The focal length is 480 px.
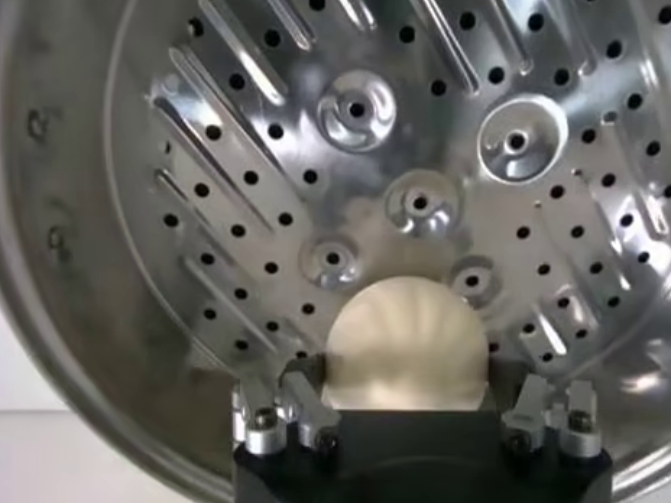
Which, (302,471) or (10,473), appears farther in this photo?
(10,473)

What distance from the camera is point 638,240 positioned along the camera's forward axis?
0.732ft

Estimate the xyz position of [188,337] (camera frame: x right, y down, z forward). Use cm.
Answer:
(-7.9, 4.7, 26.8)

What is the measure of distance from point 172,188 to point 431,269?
0.130m

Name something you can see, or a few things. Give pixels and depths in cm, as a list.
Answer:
- perforated tray (408,159): 21.6 cm

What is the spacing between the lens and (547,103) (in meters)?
0.199

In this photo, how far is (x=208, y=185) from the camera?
0.750 feet

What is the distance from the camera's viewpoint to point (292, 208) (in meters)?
0.231

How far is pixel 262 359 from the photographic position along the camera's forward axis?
27.5cm

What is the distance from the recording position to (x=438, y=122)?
20.7 cm

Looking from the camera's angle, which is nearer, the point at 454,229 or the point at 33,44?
the point at 33,44

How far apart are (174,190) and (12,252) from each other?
0.245 feet

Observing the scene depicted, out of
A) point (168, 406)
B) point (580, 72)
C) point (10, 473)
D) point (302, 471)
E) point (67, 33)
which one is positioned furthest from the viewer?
point (10, 473)

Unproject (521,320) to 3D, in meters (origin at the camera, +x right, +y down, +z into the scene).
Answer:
(0.100, 0.037, 0.248)

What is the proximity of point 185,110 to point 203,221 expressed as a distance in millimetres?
52

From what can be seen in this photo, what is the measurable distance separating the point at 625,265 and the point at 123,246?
0.811 ft

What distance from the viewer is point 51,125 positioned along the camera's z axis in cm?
17.9

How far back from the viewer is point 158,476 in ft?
0.703
